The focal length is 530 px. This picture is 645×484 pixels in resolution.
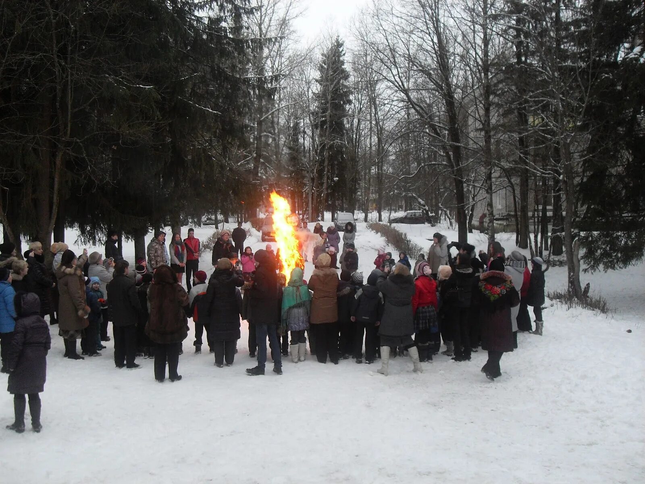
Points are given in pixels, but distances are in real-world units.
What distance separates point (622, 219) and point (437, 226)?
19060 millimetres

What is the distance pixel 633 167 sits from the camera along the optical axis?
1677 cm

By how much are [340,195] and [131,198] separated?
34.9m

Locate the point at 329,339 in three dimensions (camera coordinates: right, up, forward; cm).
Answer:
(14, -176, 960)

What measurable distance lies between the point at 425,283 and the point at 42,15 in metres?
9.55

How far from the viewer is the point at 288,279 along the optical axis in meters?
9.69

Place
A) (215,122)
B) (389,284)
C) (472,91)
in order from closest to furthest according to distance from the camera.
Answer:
1. (389,284)
2. (215,122)
3. (472,91)

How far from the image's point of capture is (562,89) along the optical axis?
15414mm

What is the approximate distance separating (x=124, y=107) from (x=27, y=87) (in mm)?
2017

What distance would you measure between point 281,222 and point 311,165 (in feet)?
86.6

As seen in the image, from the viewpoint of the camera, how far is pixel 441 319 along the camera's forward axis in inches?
391

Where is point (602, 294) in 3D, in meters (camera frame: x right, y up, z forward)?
(10.92, -2.04, 20.69)

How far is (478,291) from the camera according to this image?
8.87 m

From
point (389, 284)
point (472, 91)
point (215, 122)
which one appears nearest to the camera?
point (389, 284)

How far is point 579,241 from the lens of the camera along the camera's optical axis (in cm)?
1770

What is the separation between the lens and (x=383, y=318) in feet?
29.2

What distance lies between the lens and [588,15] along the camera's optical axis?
49.4ft

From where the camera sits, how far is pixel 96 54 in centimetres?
1210

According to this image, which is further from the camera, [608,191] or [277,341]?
[608,191]

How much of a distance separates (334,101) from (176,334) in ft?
123

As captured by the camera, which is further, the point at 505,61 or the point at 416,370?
the point at 505,61

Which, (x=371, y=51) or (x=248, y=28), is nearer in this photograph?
(x=248, y=28)

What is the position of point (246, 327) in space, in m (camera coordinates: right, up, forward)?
(-1.78, -1.99, 12.38)
